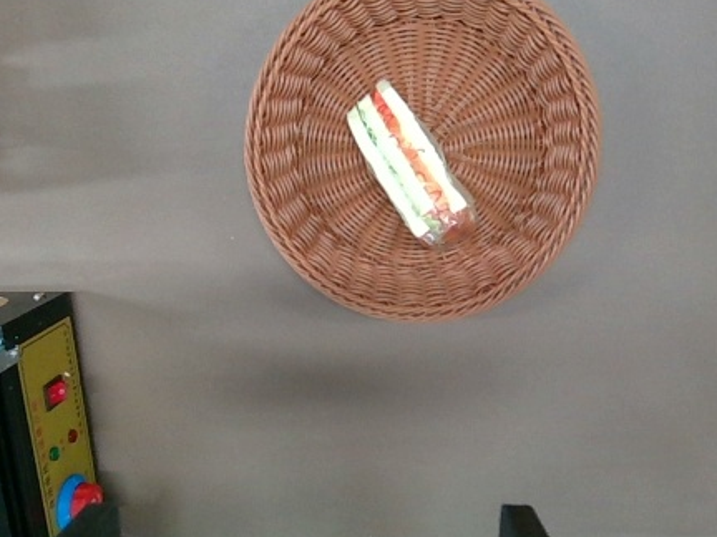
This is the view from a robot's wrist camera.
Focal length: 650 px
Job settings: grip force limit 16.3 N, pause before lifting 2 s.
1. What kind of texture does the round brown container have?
It has a woven, wicker-like texture with strands radiating from the centre.
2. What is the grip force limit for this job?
The grip force limit is 16.3 N.
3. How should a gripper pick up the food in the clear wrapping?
Gently, without squashing it
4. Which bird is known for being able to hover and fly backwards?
The hummingbird can hover and fly backwards.
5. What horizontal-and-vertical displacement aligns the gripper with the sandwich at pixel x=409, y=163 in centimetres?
5.0 cm to the right and 10.7 cm up.
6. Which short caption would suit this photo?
A wrapped sandwich rests in a round woven basket on a plain grey surface.
